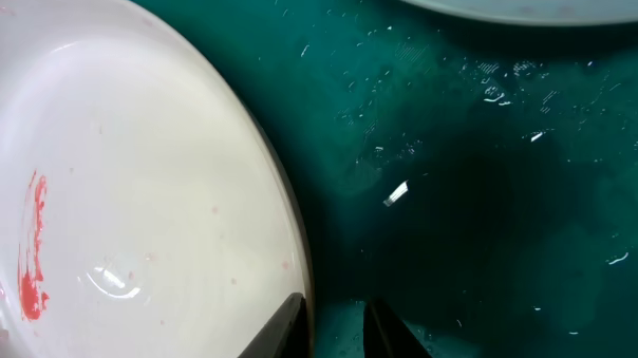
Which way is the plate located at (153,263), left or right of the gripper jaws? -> Left
